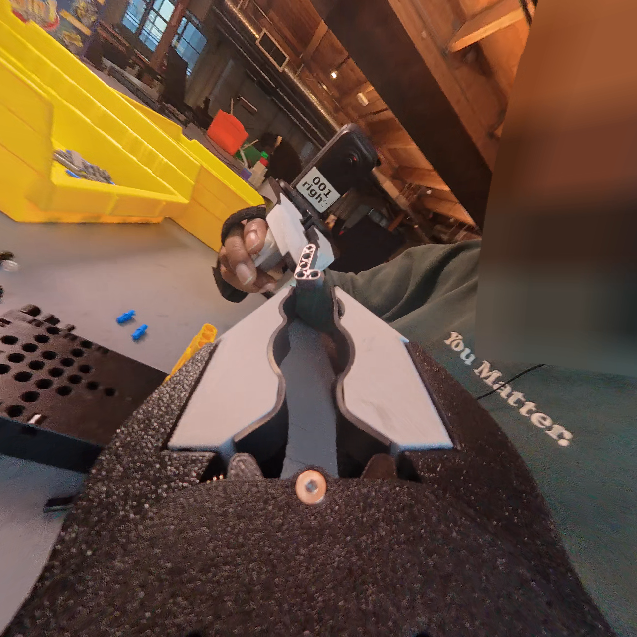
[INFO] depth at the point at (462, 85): 3346 mm
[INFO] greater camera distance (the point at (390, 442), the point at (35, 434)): The point at (35, 434)
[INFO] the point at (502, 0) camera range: 2558 mm
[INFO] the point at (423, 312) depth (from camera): 343 mm
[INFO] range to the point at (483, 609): 39 mm
